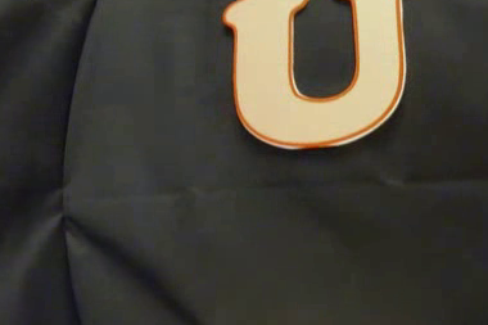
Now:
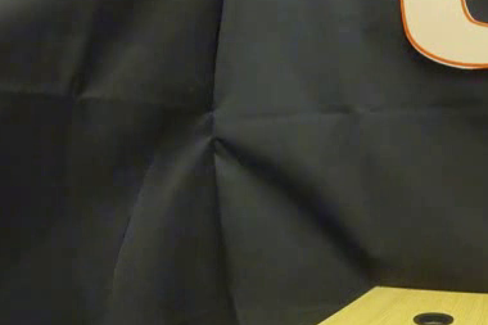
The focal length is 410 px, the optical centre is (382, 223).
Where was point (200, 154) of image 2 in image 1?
[52, 232]
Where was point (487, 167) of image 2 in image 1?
[310, 247]
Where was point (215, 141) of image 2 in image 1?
[65, 220]
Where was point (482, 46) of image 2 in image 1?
[305, 123]
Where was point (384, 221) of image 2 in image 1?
[218, 299]
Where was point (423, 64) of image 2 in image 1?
[251, 143]
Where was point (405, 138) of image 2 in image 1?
[231, 218]
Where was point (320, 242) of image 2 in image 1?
[164, 317]
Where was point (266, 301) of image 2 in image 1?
out of view
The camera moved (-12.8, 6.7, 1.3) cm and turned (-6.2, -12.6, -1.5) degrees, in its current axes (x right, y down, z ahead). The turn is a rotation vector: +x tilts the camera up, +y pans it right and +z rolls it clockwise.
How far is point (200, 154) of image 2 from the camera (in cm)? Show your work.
Match in image 1: (52, 232)
Lens distortion: too large to triangulate
Depth ≈ 63.7 cm
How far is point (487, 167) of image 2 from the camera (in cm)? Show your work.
Match in image 1: (310, 247)
Lens distortion: too large to triangulate
Depth ≈ 58.7 cm
